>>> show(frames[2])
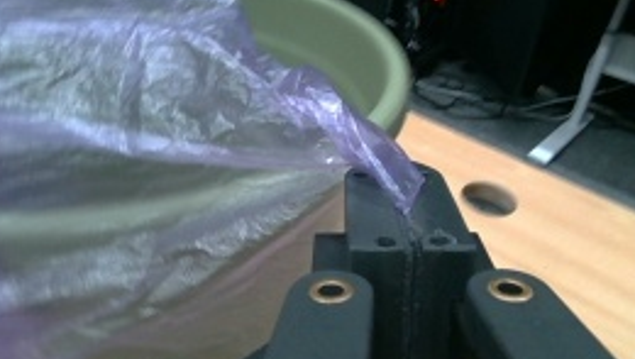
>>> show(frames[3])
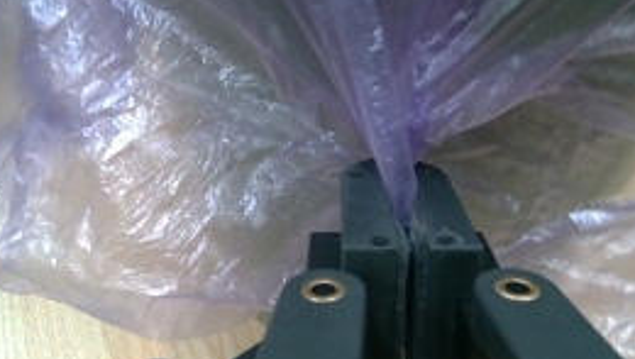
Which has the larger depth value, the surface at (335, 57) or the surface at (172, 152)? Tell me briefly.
Probably the surface at (172, 152).
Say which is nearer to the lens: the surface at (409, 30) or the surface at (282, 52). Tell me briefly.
The surface at (409, 30) is closer to the camera.
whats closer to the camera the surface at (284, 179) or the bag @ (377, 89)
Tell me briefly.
The bag @ (377, 89) is closer to the camera.
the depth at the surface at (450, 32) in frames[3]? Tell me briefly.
It's about 10.9 cm away.
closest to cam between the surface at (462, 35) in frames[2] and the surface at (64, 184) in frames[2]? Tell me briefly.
The surface at (64, 184) in frames[2], by the look of it.
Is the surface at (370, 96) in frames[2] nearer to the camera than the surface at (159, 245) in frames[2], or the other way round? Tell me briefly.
Looks like the surface at (159, 245) in frames[2].
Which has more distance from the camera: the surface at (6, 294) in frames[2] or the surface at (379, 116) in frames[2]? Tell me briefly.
It's the surface at (379, 116) in frames[2].
